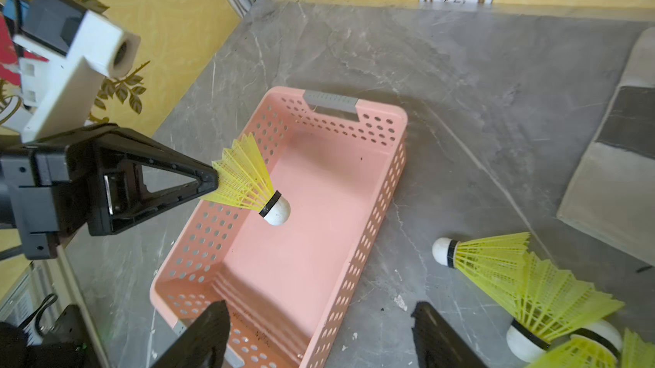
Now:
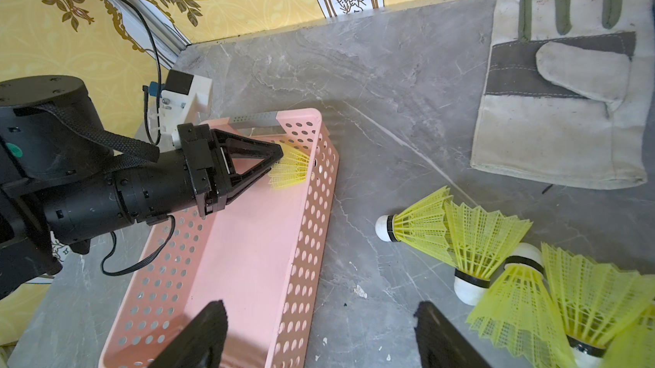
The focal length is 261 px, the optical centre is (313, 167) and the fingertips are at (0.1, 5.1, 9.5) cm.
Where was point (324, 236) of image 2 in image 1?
[375, 236]
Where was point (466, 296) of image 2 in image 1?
[520, 350]
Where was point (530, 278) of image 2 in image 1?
[603, 360]
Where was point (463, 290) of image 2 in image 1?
[518, 343]
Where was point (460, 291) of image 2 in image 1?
[514, 343]
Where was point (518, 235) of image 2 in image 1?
[602, 311]
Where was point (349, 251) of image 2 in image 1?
[397, 260]
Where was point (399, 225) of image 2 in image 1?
[462, 254]
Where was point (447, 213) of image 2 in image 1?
[524, 263]
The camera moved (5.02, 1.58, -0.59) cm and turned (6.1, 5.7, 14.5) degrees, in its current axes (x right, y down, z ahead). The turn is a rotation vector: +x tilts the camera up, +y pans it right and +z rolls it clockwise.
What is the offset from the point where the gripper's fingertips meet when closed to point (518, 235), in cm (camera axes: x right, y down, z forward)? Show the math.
Match in image 1: (602, 311)
Lens distortion: small
Corrected for the turn = (602, 311) rotated by (-6.1, -5.7, -14.5) degrees = (589, 260)
Parallax in x = 589 - 518 = 71 px
Pixels from centre = 589 - 313 = 276 px
Depth = (focal length · move right - pixels from centre · move ahead) / parallax = (261 · 5.02 - 276 · (-0.59)) / 71 = (1310.22 - (-162.84)) / 71 = 1473.06 / 71 = 20.7 cm
Right of the camera ≈ 16.2 cm
Down from the camera ≈ 5.0 cm
From the fingertips = (right, down, depth) - fingertips = (16.2, 5.0, 20.7) - (0.1, 5.1, 9.5) = (16.1, -0.1, 11.2) cm
Between the fingers? no
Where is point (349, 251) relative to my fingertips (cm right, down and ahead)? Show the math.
Match in image 1: (397, 260)
Lens distortion: small
Corrected for the turn = (397, 260) rotated by (-6.1, -5.7, -14.5) degrees = (396, 267)
Parallax in x = 396 - 349 = 47 px
Pixels from centre = 396 - 313 = 83 px
Depth = (focal length · move right - pixels from centre · move ahead) / parallax = (261 · 5.02 - 83 · (-0.59)) / 47 = (1310.22 - (-48.97)) / 47 = 1359.19 / 47 = 28.9 cm
Right of the camera ≈ 4.0 cm
Down from the camera ≈ 8.7 cm
From the fingertips = (right, down, depth) - fingertips = (4.0, 8.7, 28.9) - (0.1, 5.1, 9.5) = (3.9, 3.6, 19.4) cm
Between the fingers? no
